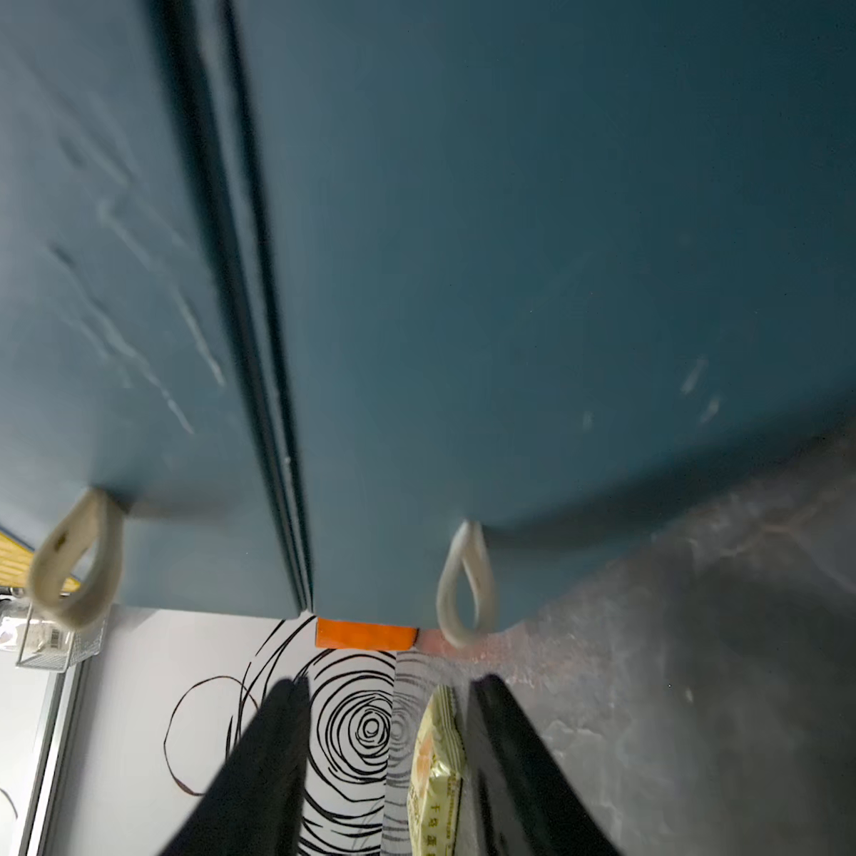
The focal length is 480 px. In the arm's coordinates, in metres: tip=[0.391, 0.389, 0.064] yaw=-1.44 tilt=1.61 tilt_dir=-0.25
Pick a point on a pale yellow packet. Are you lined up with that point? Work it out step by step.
Pale yellow packet: at (440, 759)
Spot straight below the gripper: (636, 727)
Gap right in the image ≈ -0.102 m
Gap up in the image ≈ 0.121 m, after correcting for the viewing angle (in raw pixels, the point is below the landing spot)
Image right, in the arm's axes = (cos(yaw), sin(yaw)) = (cos(-1.44), sin(-1.44)) = (0.130, -0.991)
Image up, in the arm's axes = (-sin(yaw), cos(yaw)) = (0.991, 0.130)
Move = gap right · image right + gap up · image up = -0.102 · (0.130, -0.991) + 0.121 · (0.991, 0.130) = (0.107, 0.117) m
Target = tip + move = (0.391, 0.389) + (0.107, 0.117) = (0.498, 0.506) m
Distance to move = √(0.107² + 0.117²) = 0.159 m
Lined up (within 0.02 m)? 0.159 ≥ 0.02, so no
